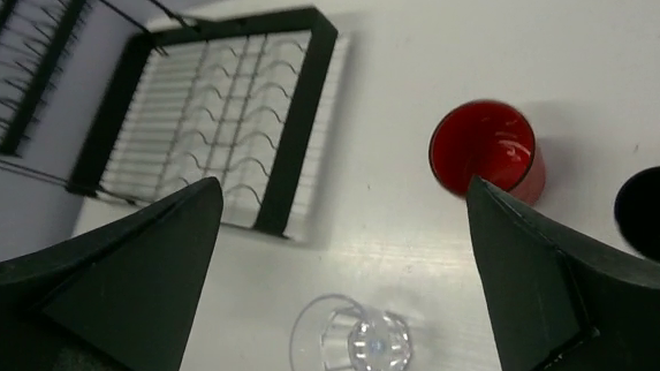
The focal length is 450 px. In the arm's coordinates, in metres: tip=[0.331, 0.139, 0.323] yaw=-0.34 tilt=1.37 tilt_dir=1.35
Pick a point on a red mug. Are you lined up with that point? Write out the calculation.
Red mug: pixel (485, 138)
Spot straight below the gripper: (534, 295)
Offset right in the picture ≈ -0.018 m
Offset up in the picture ≈ 0.142 m
Picture right, in the arm's axes = (cos(yaw), sin(yaw)) = (cos(-0.34), sin(-0.34)) = (0.943, -0.333)
Picture up, in the arm's axes = (-sin(yaw), cos(yaw)) = (0.333, 0.943)
Move = offset right × picture right + offset up × picture up = -0.018 × (0.943, -0.333) + 0.142 × (0.333, 0.943) = (0.030, 0.140) m
Goal = tip + move = (0.331, 0.139) + (0.030, 0.140) = (0.361, 0.279) m
Distance to move = √(0.030² + 0.140²) = 0.143 m
Lined up (within 0.02 m)? 0.143 ≥ 0.02, so no
